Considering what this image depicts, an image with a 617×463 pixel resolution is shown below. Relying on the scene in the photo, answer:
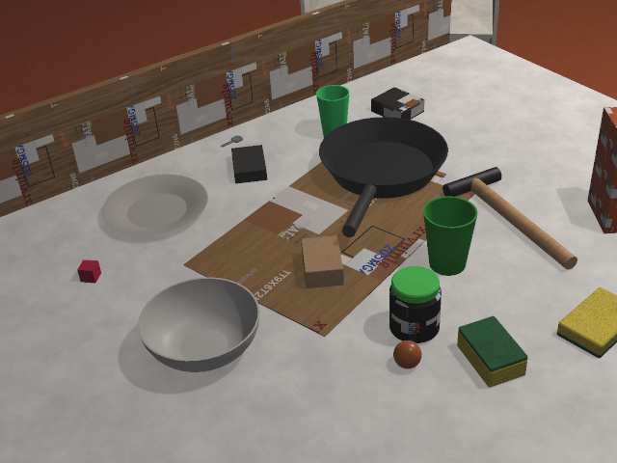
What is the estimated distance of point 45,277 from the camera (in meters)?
1.416

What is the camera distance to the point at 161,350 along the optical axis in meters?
1.239

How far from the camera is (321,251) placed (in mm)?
1372

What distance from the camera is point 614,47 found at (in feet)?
12.468

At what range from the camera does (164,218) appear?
152.4cm

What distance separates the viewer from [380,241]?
1439 mm

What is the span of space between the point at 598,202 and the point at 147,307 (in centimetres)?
77.0

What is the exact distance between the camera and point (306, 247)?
138.3 cm

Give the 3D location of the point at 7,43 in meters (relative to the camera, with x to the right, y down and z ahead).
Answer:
(-1.484, -0.923, 4.200)

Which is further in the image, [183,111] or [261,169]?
[183,111]

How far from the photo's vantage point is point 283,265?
1.402 m

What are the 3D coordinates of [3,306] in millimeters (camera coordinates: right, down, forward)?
(-488, 119, 1363)

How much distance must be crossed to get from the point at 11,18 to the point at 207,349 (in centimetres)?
372.2

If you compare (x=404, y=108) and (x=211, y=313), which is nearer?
(x=211, y=313)

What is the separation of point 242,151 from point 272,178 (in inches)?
3.49

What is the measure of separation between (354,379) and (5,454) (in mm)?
477

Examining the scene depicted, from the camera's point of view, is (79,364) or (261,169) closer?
(79,364)
